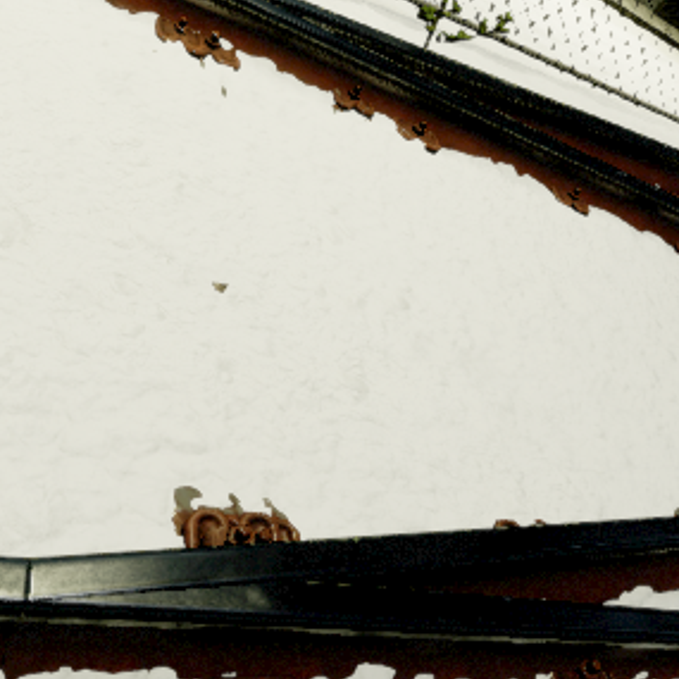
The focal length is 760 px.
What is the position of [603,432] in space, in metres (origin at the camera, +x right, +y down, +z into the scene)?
(0.80, 0.28, 2.20)

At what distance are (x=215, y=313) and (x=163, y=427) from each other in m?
0.39

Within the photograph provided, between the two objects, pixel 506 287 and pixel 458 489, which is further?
pixel 506 287

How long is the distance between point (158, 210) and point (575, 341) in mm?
1404

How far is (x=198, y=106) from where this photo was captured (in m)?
2.35

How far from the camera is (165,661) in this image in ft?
3.92

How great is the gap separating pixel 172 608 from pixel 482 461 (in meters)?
0.98

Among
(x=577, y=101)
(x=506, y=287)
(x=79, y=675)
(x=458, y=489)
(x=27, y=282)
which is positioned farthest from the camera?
(x=577, y=101)

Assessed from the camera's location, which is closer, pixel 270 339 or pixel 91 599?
pixel 91 599

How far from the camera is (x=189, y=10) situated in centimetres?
258

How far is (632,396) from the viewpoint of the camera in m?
2.43

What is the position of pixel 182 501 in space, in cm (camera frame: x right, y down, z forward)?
(-28, 30, 144)

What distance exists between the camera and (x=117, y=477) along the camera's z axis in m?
1.41

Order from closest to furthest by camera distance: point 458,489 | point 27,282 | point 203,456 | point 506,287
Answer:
point 203,456 < point 27,282 < point 458,489 < point 506,287

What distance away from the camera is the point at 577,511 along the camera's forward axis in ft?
6.17

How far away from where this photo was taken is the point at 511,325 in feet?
7.79

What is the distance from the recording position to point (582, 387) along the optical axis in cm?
231

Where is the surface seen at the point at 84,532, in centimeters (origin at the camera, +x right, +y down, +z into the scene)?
(-41, 32, 130)

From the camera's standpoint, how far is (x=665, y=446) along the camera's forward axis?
2.32m

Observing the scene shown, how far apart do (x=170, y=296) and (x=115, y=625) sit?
88cm

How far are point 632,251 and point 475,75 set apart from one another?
3.29 ft

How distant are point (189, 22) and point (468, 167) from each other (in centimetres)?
111

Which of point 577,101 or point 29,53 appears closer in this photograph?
point 29,53
